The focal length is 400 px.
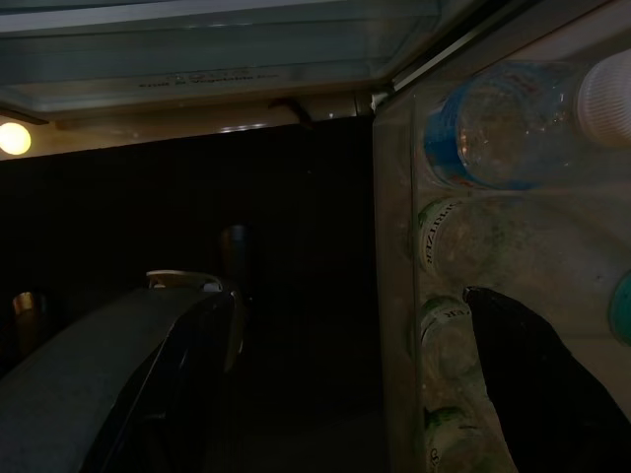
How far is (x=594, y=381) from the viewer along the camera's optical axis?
0.236 feet

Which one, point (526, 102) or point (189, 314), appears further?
point (526, 102)

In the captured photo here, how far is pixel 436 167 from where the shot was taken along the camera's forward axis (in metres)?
0.22

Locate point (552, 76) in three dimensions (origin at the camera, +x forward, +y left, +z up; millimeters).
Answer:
(163, -97, 64)

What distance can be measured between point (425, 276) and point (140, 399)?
8.47 inches

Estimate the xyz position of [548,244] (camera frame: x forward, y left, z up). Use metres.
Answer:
(0.209, -0.122, -0.007)

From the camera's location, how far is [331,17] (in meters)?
0.33

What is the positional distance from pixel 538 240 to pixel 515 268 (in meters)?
0.02

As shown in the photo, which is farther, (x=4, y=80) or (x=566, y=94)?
(x=4, y=80)

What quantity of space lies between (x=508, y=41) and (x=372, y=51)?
0.668ft

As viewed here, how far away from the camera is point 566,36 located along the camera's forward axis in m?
0.21

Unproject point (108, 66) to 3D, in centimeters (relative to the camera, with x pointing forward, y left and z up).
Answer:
(37.5, 19.6, 15.6)

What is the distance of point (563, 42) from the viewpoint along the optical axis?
21.3 centimetres

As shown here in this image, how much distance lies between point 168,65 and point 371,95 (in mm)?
330

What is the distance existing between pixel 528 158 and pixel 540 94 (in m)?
0.03

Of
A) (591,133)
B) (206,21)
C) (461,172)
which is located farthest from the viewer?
(206,21)

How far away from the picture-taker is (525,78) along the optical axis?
0.546 ft

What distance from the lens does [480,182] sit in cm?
19.5

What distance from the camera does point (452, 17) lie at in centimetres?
34.9

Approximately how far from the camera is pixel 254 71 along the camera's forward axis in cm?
45.0

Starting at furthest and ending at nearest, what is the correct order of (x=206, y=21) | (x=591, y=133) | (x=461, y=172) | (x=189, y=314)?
(x=206, y=21) > (x=461, y=172) > (x=591, y=133) > (x=189, y=314)

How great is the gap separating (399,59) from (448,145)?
12.97 inches

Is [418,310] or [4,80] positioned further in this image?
[4,80]
